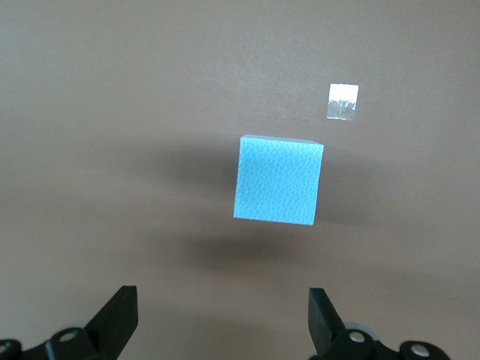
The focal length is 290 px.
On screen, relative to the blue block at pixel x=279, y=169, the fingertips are lower.
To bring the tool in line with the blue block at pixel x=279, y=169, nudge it right.
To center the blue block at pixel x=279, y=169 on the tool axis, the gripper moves 1.4 in to the right and 2.7 in up.
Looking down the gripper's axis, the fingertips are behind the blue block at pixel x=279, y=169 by 2.0 in.
